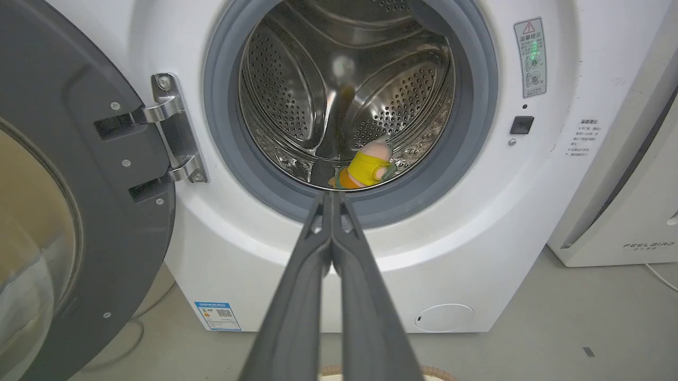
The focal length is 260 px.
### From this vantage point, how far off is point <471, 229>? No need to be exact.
~0.38 metres

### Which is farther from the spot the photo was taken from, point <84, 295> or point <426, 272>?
Point <426, 272>

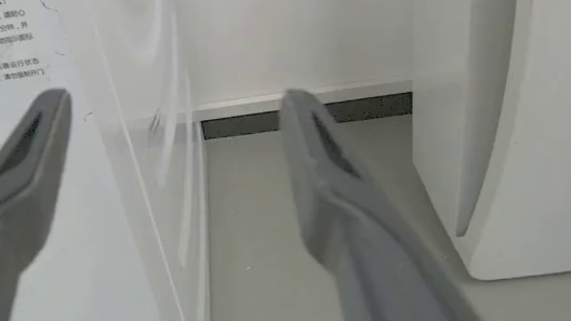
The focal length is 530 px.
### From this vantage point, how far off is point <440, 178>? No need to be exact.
~0.70 metres

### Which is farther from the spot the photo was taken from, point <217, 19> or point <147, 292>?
Point <217, 19>

